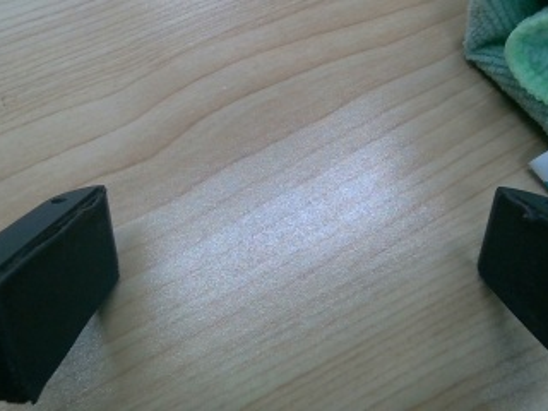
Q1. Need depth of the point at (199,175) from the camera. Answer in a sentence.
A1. Seen from the camera, the point at (199,175) lies at a depth of 0.109 meters.

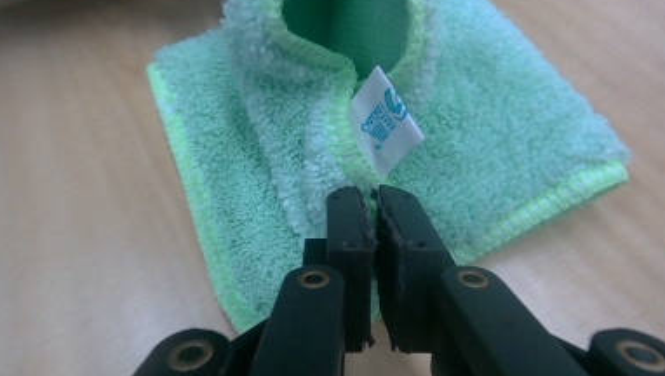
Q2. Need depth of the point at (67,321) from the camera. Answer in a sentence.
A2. Seen from the camera, the point at (67,321) lies at a depth of 0.126 meters.

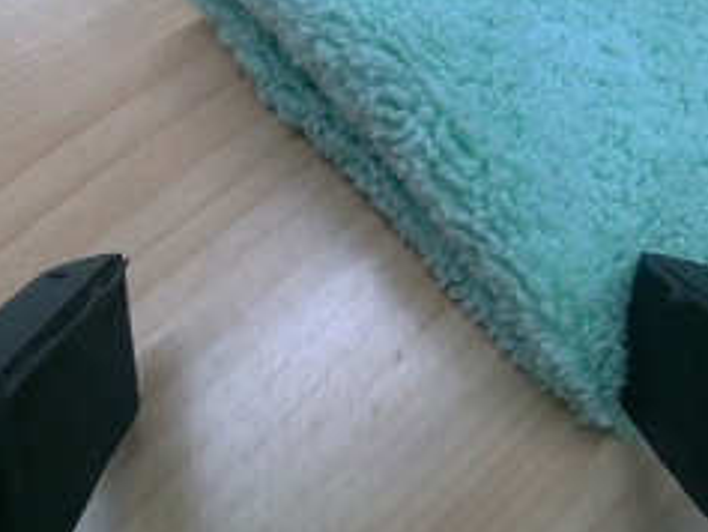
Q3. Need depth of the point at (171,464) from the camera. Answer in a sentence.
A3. Seen from the camera, the point at (171,464) lies at a depth of 0.100 meters.

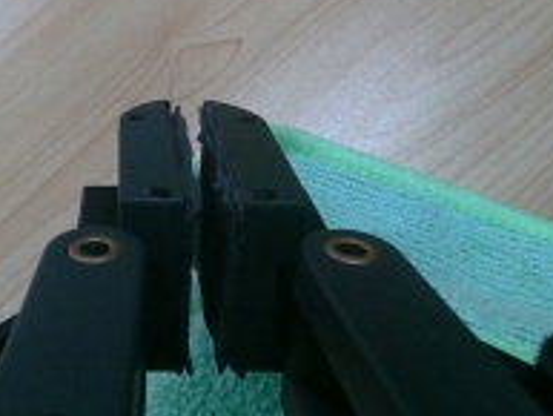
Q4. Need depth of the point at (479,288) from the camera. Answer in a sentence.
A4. Seen from the camera, the point at (479,288) lies at a depth of 0.173 meters.

